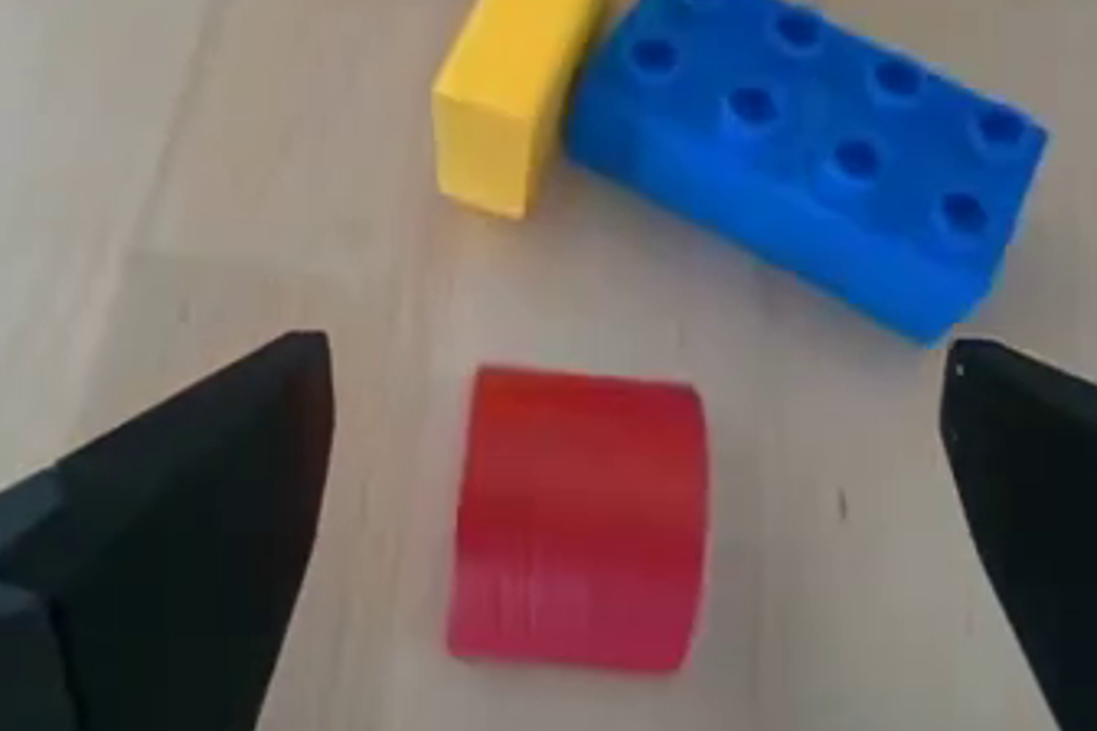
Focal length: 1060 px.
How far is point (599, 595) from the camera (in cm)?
12.8
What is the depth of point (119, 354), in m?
0.15
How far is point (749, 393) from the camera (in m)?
0.16
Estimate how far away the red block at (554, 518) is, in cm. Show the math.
True size ≈ 3.1 cm
Edge pixels: (455, 510), (705, 532)
Apparent size = √((705 − 455)² + (532 − 510)²) = 251 px
Distance from the camera = focal length × true size / apparent size = 1060 × 3.1 / 251 = 13.1 cm
